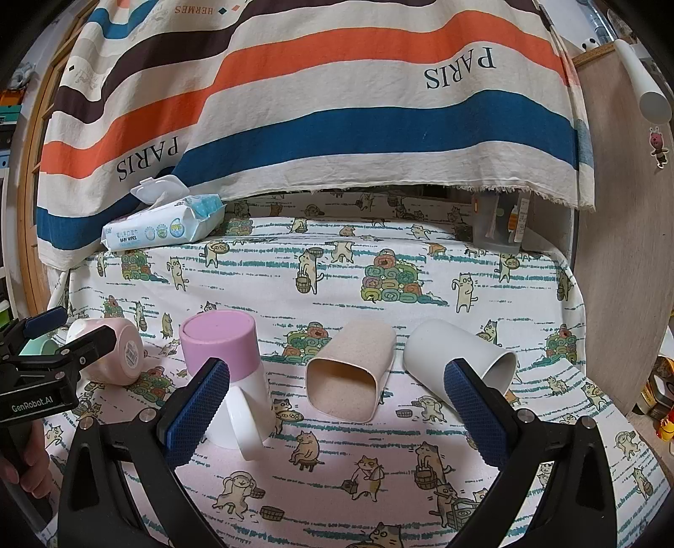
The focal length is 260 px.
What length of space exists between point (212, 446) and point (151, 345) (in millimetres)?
234

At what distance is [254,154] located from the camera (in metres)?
0.34

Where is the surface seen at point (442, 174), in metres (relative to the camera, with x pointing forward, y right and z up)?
(0.299, 0.138, 0.145)

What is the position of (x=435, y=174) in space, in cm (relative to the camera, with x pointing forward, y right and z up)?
(30.4, 13.0, 14.5)

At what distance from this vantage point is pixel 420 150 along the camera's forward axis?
0.30m

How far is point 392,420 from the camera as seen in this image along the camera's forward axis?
22.2cm

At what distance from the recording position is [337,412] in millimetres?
234

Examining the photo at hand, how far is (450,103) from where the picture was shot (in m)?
0.25

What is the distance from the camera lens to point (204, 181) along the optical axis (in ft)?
1.17

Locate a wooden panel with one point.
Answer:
(624,253)

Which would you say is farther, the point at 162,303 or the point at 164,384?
the point at 162,303

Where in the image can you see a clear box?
(497, 228)

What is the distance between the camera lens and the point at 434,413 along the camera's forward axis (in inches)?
9.02

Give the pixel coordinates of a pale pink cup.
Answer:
[110,354]

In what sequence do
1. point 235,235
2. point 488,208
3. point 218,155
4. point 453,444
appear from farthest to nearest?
point 235,235
point 218,155
point 488,208
point 453,444

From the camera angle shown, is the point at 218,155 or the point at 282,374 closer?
the point at 282,374

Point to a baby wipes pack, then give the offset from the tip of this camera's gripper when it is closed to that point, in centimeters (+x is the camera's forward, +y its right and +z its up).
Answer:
[164,224], offset (16.5, -24.0, 12.0)

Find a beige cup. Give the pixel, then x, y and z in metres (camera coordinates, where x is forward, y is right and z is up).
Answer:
[354, 375], at (0.279, 0.019, -0.103)

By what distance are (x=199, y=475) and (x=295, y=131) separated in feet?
1.32

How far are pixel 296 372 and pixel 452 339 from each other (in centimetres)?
18.5

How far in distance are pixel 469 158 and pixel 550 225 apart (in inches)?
8.79

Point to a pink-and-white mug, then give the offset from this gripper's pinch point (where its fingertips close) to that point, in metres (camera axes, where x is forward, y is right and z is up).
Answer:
(236,351), offset (0.041, -0.073, -0.011)

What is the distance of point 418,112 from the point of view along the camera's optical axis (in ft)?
0.91
